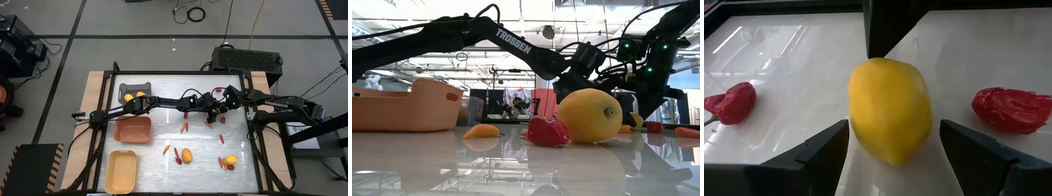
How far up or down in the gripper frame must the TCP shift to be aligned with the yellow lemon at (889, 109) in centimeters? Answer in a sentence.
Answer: Offset is 2.1 cm up.
